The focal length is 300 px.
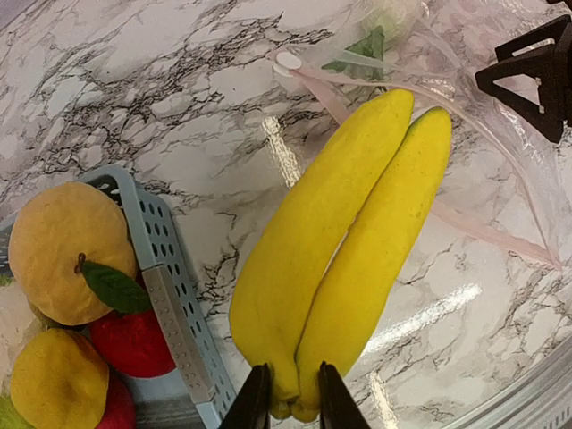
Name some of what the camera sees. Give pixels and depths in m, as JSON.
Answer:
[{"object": "red apple", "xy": [134, 340], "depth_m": 0.156}, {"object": "yellow bananas", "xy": [349, 260], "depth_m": 0.125}, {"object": "light blue lattice basket", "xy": [170, 295], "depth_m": 0.147}]

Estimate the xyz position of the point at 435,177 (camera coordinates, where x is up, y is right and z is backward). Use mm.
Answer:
(22, 72, -138)

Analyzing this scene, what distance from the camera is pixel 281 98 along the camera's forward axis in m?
0.240

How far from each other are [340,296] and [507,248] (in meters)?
0.206

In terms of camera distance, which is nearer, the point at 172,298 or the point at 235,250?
the point at 172,298

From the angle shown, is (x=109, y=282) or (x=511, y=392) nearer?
(x=109, y=282)

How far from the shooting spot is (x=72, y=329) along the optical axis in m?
0.163

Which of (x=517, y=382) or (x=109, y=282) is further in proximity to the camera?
(x=517, y=382)

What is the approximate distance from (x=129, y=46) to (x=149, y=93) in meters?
0.074

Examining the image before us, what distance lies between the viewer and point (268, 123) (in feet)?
0.781

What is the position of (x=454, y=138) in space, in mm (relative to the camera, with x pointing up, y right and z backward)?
(73, 145, -236)

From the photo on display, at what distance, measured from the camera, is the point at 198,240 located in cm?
23.1

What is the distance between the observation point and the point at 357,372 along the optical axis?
0.720ft

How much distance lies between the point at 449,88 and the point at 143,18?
1.067 ft

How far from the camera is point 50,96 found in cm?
24.6

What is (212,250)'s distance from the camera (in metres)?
0.230

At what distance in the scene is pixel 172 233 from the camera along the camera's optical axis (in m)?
0.219

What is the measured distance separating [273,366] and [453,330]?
19.0 centimetres
